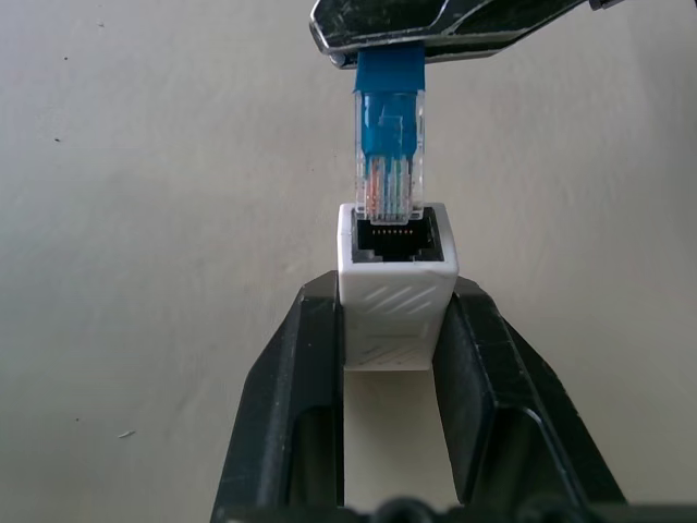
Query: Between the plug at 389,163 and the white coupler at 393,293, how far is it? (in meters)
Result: 0.02 m
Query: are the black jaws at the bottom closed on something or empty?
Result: they're closed on something, gripping it from both sides.
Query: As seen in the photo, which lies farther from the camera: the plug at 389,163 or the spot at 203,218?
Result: the spot at 203,218
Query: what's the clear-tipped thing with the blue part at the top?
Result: an ethernet cable plug
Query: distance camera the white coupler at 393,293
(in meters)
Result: 0.08 m
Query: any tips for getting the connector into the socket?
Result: line it up straight with the opening and push gently so the contacts don't get bent.
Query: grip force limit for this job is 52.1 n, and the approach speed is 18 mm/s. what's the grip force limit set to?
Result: the grip force limit is 52.1 n.
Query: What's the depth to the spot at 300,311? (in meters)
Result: 0.08 m
